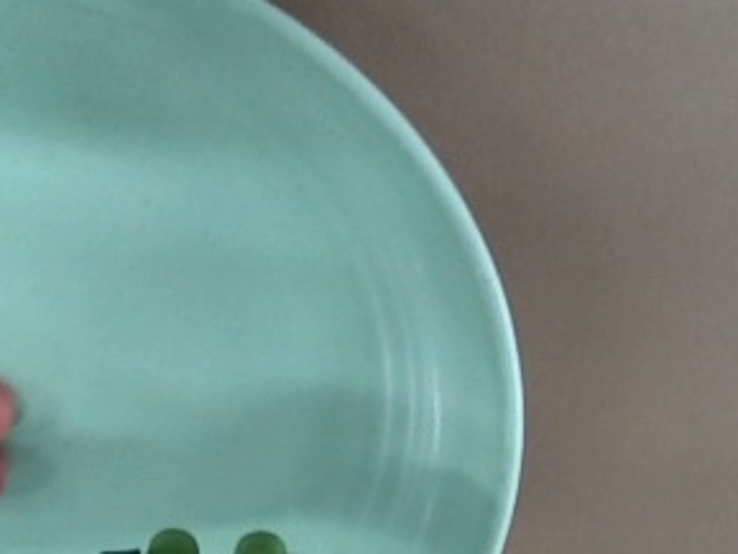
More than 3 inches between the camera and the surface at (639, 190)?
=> yes
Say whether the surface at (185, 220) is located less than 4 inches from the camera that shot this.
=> no
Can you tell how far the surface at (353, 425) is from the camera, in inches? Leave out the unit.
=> 8.0
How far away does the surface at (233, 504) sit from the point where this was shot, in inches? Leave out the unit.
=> 8.1
